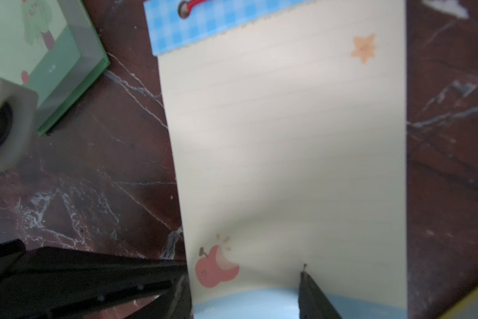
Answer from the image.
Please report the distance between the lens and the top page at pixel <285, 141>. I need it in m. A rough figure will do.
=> About 0.09 meters.
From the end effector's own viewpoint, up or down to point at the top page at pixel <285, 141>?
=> Up.
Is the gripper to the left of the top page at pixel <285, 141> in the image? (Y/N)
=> Y.
